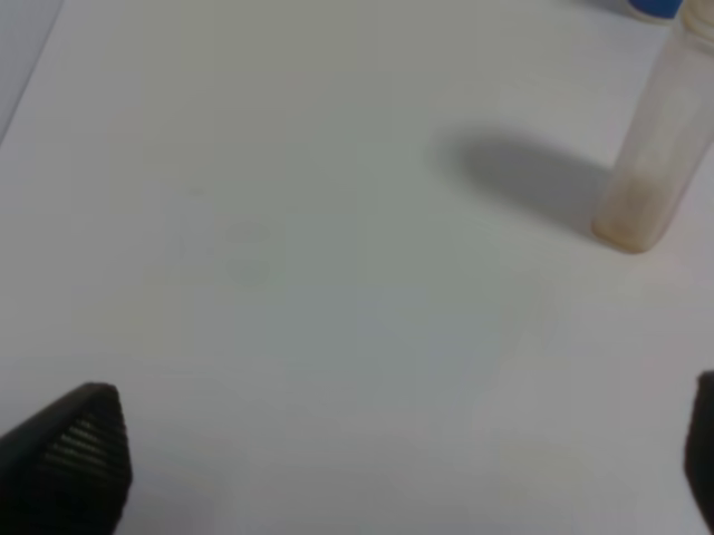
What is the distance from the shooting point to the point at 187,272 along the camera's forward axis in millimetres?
385

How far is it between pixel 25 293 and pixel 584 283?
0.307 metres

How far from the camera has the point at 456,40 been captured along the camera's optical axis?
526mm

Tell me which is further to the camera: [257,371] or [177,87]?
[177,87]

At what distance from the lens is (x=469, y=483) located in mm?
303

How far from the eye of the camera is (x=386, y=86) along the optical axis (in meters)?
0.491

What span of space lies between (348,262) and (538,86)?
0.210 metres

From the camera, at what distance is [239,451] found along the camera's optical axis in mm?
315

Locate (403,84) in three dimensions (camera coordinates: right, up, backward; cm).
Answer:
(3.4, 13.0, -49.2)

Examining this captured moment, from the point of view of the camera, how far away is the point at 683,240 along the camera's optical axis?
39.3 centimetres

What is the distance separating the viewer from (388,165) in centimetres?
43.7

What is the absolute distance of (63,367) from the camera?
34.6 cm

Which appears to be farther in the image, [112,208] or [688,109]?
[112,208]

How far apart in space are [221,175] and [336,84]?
118 millimetres

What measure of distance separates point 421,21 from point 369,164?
172 mm

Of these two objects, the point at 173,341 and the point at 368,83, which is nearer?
the point at 173,341

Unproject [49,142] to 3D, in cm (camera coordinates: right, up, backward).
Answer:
(-20.3, 8.1, -45.5)

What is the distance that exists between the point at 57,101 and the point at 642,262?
399mm

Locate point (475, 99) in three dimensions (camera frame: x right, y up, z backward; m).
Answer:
(0.085, 0.116, -0.479)

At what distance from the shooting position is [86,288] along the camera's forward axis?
0.379 metres

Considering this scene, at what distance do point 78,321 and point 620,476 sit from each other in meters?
0.279
